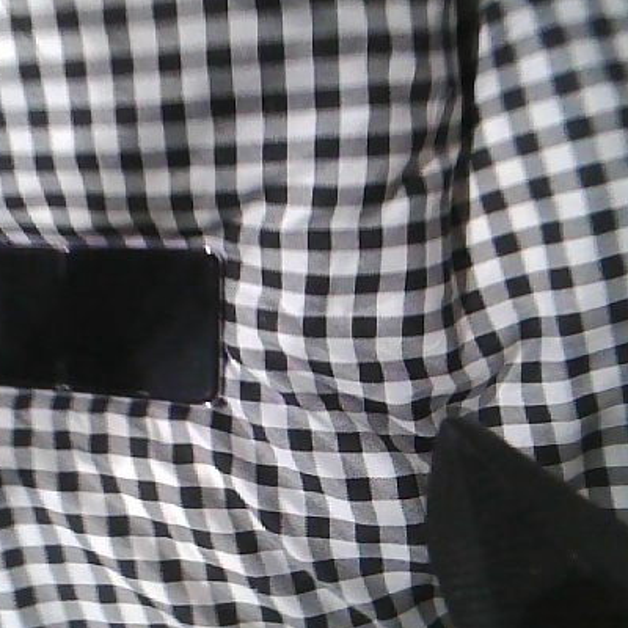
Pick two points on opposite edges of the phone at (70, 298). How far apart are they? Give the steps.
Real size ≈ 6.9 cm
Edges: (65, 388), (73, 250)
Apparent size = √((73 − 65)² + (388 − 250)²) = 138 px
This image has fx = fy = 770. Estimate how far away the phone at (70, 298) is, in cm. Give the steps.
Distance = focal length × real size / apparent size = 770 × 6.9 / 138 = 38.5 cm
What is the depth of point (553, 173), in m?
0.344
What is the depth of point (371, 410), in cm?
34.9
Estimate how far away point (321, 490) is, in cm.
35.1
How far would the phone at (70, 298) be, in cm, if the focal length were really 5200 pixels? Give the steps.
Distance = focal length × real size / apparent size = 5200 × 6.9 / 138 = 260.0 cm
